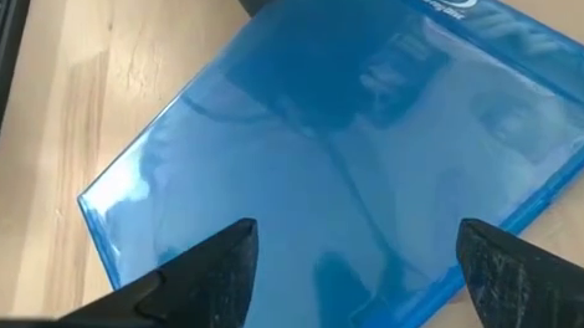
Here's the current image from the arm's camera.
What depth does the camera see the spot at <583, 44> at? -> 0.117m
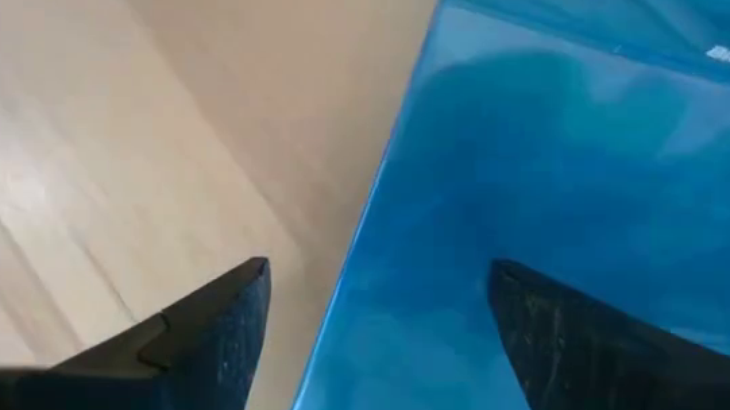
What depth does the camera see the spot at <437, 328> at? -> 0.110m
